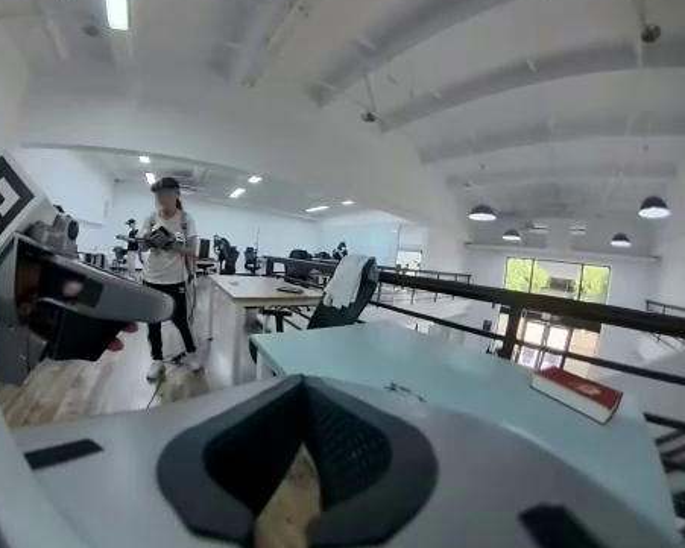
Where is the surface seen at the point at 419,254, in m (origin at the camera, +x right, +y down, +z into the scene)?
(1.973, -0.491, 5.741)

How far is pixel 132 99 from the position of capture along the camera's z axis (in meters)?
1.669

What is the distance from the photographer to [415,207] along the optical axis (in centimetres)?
515.5

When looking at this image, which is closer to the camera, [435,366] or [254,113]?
[435,366]

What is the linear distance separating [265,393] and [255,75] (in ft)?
12.192

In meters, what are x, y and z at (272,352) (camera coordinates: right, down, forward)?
(-0.230, 0.268, 0.722)

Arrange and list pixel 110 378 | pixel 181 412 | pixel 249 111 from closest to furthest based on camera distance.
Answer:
pixel 181 412, pixel 110 378, pixel 249 111

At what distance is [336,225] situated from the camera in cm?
588.1

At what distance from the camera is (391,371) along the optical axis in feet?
2.304

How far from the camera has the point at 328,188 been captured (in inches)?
145.99

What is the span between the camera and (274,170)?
305.4cm

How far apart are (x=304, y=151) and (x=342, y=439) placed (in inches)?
151.33

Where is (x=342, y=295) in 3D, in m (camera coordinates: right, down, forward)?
(0.001, 0.152, 1.630)

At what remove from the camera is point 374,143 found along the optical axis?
4170mm

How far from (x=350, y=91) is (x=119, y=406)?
15.343 feet

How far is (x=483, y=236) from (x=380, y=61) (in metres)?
5.402

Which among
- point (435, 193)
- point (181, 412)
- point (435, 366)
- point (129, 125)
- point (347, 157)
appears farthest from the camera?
point (435, 193)

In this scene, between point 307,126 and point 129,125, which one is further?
point 307,126

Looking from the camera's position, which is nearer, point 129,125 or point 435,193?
point 129,125

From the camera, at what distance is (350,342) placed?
0.927m

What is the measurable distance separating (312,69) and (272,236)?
3.918 m

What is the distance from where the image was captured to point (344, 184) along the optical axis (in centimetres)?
391.4

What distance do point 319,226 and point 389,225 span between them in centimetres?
182.7
